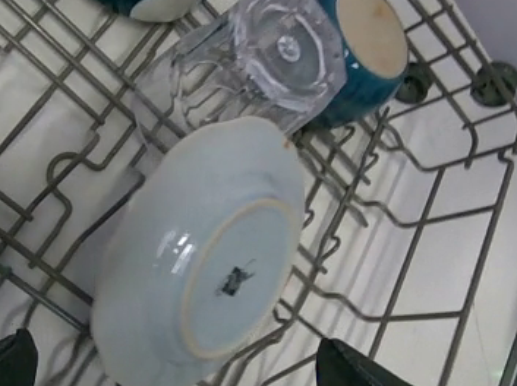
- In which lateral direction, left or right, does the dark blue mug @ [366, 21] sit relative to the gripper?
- Right
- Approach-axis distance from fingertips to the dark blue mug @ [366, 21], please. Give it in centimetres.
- 25.4 centimetres
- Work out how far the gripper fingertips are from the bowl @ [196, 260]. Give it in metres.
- 0.097 metres
